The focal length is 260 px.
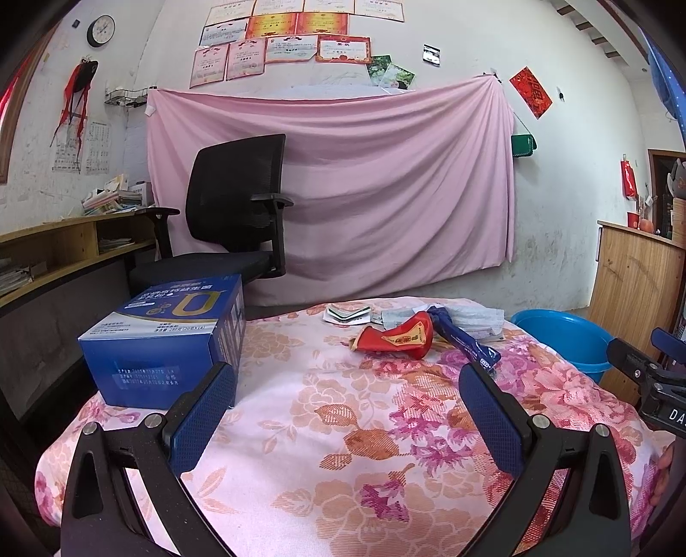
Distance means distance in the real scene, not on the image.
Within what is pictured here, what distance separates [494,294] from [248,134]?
154.2 centimetres

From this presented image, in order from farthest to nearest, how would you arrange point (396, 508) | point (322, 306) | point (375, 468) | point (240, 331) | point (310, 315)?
point (322, 306) → point (310, 315) → point (240, 331) → point (375, 468) → point (396, 508)

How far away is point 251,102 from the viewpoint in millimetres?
884

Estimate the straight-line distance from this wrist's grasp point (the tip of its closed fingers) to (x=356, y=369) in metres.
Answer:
0.117

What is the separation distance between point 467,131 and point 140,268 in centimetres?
154.8

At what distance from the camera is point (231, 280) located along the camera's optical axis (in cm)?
30.1

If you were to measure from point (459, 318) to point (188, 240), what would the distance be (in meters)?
1.105

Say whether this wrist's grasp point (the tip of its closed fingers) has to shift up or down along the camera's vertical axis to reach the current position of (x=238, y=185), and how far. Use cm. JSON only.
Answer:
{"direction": "up", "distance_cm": 43.6}

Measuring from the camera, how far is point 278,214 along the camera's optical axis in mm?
767

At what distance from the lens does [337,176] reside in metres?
1.065

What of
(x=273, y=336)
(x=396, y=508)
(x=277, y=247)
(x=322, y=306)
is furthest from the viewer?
(x=277, y=247)

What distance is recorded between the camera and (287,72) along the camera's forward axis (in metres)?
0.916

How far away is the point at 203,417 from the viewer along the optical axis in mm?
72

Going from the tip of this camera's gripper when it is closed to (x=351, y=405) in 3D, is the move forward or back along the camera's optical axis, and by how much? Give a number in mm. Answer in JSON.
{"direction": "forward", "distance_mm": 62}

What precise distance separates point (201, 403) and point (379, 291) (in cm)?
116.3

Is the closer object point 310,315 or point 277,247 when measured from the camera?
point 310,315

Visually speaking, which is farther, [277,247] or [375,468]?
[277,247]

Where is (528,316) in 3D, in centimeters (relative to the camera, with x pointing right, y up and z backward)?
(41.2, -6.2, -48.2)

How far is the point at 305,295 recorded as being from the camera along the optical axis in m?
1.173

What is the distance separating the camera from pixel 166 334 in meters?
0.160

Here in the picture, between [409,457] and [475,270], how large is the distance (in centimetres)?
129.8

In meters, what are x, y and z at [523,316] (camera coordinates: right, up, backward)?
(0.394, -0.060, -0.480)

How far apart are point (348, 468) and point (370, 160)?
1.161 metres

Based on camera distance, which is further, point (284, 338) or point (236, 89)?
point (236, 89)

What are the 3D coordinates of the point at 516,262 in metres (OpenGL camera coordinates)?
(1.037, 0.160, -1.336)

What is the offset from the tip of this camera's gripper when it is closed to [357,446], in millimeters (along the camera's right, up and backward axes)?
(9, -68, -20)

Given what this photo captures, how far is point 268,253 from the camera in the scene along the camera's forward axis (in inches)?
32.64
